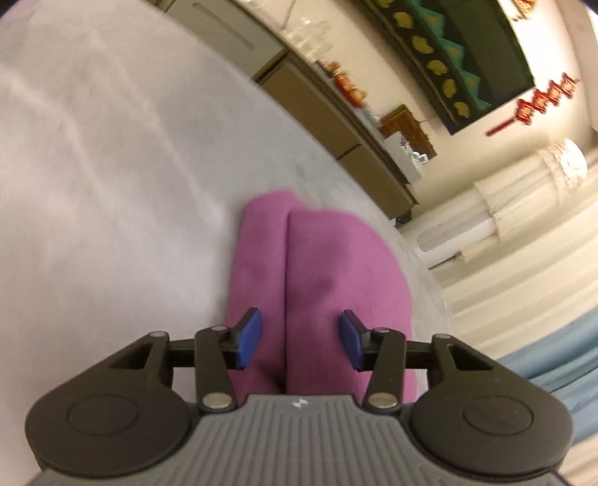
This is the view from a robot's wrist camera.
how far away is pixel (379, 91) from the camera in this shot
154.0 cm.
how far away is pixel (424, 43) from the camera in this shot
117.3 cm.
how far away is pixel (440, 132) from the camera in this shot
170.9 cm.
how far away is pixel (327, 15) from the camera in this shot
117.3 cm.
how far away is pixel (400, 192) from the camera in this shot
163.6 cm.
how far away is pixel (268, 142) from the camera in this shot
30.8 cm.
